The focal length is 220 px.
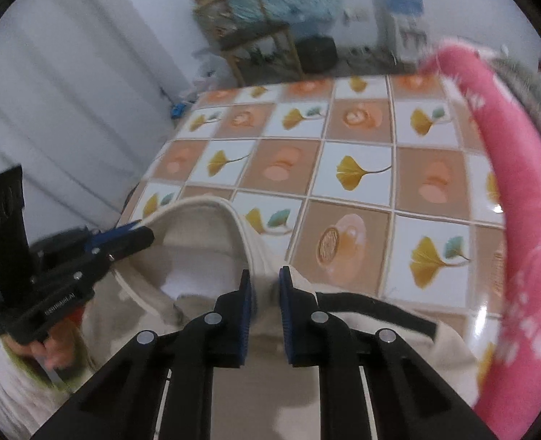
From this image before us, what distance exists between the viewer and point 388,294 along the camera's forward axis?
179mm

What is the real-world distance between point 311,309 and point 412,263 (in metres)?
0.150

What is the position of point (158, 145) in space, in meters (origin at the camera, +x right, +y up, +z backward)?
(-0.733, 0.495, -1.282)

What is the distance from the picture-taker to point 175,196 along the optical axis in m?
0.332

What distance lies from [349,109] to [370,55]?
1.451 meters

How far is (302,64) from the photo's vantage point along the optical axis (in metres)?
1.146

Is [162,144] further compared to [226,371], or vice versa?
[162,144]

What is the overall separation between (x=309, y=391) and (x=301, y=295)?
93 millimetres

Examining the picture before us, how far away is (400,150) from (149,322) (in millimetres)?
371

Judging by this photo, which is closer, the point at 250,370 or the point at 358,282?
the point at 250,370

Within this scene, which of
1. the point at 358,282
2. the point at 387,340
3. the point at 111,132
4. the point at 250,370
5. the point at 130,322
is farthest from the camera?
the point at 111,132

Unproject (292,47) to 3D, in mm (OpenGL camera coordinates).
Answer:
(126, 952, -962)

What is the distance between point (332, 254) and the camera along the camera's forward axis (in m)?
0.216

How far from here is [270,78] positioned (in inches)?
52.01

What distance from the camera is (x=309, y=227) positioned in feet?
0.781

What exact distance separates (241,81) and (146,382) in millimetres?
1332

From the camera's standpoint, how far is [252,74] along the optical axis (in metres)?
1.400

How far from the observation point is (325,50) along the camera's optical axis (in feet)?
3.476

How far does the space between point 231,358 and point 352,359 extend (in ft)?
0.134

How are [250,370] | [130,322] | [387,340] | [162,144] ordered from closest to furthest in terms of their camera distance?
[387,340]
[250,370]
[130,322]
[162,144]

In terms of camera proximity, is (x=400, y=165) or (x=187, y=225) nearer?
(x=187, y=225)

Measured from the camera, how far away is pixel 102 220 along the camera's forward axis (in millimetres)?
1057

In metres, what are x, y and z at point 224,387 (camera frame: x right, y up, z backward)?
(-0.041, -0.155, -0.161)
